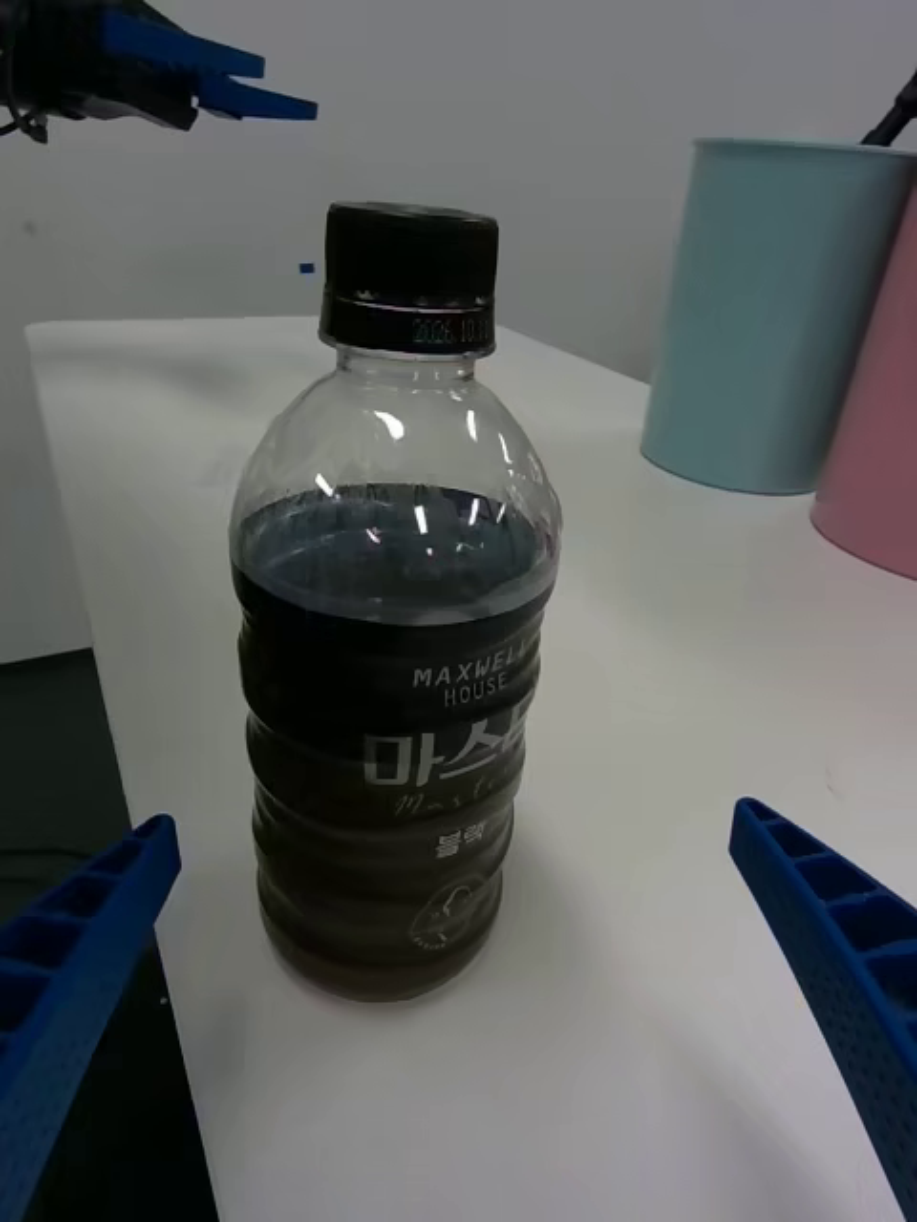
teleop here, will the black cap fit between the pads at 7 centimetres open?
yes
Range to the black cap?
About 11.6 centimetres.
